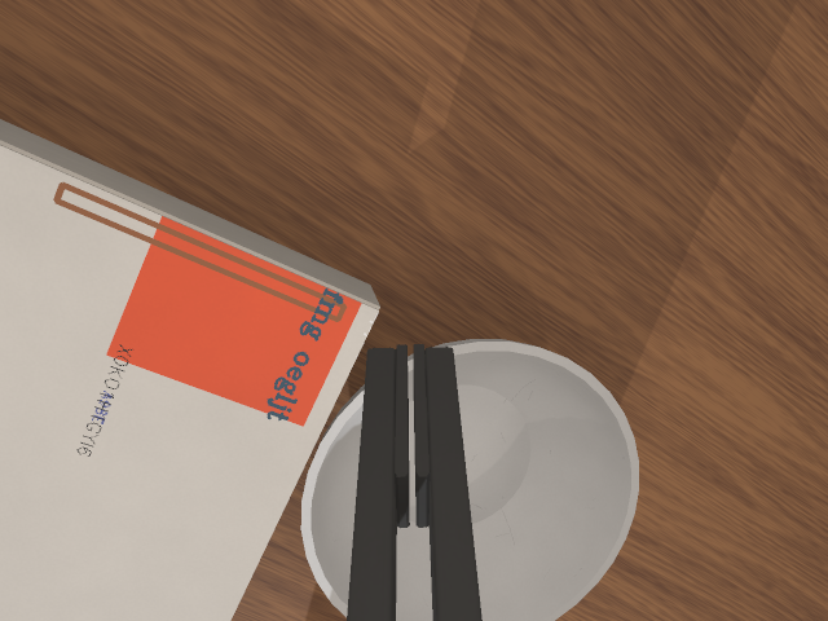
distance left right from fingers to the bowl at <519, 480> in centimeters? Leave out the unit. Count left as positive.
-4.3
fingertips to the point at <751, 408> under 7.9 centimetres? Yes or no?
No.
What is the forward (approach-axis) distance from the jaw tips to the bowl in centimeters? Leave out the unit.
4.7
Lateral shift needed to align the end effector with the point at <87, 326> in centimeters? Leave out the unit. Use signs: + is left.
+8.5
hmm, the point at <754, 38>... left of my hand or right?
right
